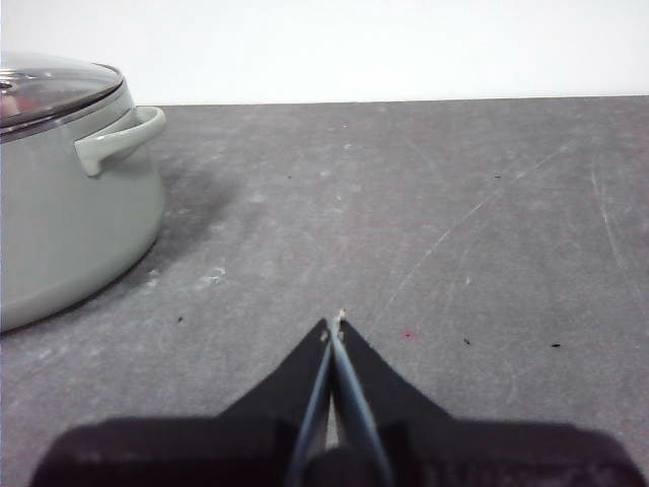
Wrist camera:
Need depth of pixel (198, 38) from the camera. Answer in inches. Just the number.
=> 28.8
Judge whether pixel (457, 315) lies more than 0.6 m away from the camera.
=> No
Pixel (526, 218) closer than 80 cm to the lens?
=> Yes
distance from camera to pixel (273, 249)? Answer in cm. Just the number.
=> 39.5
